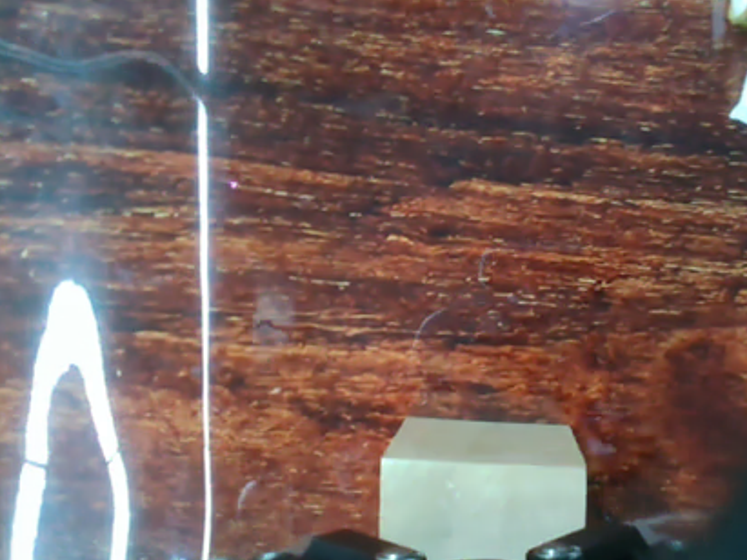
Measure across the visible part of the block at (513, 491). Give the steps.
Physical span ≈ 5.6 cm
Opposite edges: (380, 491), (586, 491)
Span in pixels = 586 − 380 = 206 px
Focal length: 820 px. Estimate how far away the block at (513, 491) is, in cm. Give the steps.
Distance from the camera = focal length × physical span / span in pixels = 820 × 5.6 / 206 = 22.3 cm
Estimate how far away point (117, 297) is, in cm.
28.1
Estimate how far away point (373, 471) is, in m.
0.284
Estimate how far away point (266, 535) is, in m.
0.285
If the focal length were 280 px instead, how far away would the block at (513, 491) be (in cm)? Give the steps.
Distance from the camera = focal length × physical span / span in pixels = 280 × 5.6 / 206 = 7.6 cm
